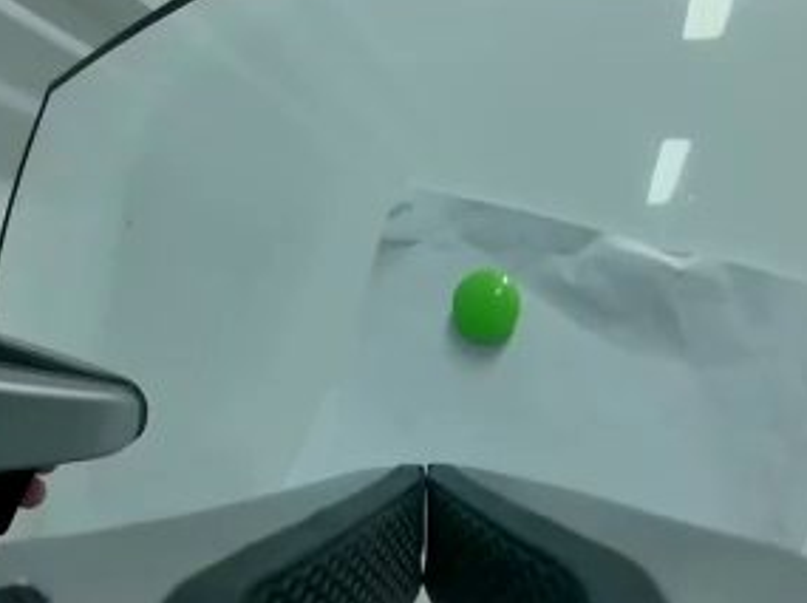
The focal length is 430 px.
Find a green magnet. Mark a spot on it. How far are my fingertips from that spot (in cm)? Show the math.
Where the fingertips would meet: pixel (396, 449), depth ≈ 10.7 cm
Green magnet: pixel (485, 307), depth ≈ 17.7 cm
Forward = object depth - fingertip depth = 17.7 - 10.7 = 7.0 cm
Right of the fingertips ≈ 3.4 cm
Down from the fingertips ≈ -2.8 cm
Total distance = sqrt(forward^2 + right^2 + down^2) = sqrt(7.0^2 + 3.4^2 + (-2.8)^2) = 8.3 cm
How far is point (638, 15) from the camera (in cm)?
19.0
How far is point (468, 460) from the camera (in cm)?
16.9
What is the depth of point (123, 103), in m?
0.385
